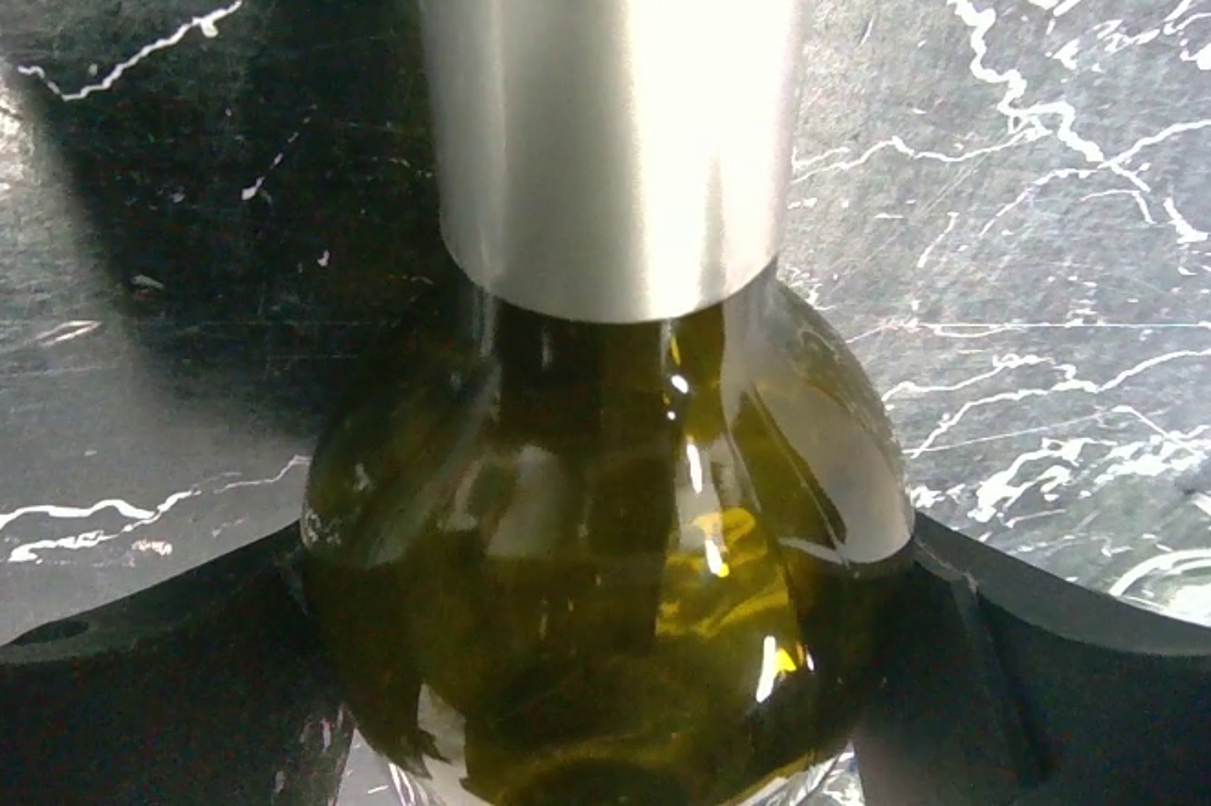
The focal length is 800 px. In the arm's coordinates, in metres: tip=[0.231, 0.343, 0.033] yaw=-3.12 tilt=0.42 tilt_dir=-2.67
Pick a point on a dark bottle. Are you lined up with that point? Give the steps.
Dark bottle: pixel (609, 521)
Where the gripper would land: (580, 424)
Gap right in the image: about -0.019 m, after correcting for the viewing angle (in raw pixels, the point is right of the landing spot)
Gap up in the image: about 0.046 m, after correcting for the viewing angle (in raw pixels, the point is below the landing spot)
Image right, in the arm's axes = (cos(yaw), sin(yaw)) = (cos(-3.12), sin(-3.12)) = (-1.000, -0.022)
Image up, in the arm's axes = (-sin(yaw), cos(yaw)) = (0.022, -1.000)
Move = gap right * image right + gap up * image up = -0.019 * (-1.000, -0.022) + 0.046 * (0.022, -1.000) = (0.020, -0.046) m
Goal = tip + move = (0.231, 0.343) + (0.020, -0.046) = (0.251, 0.297) m
Distance to move = sqrt(0.020^2 + (-0.046)^2) = 0.050 m
Lined up (within 0.02 m)? 0.050 >= 0.02, so no
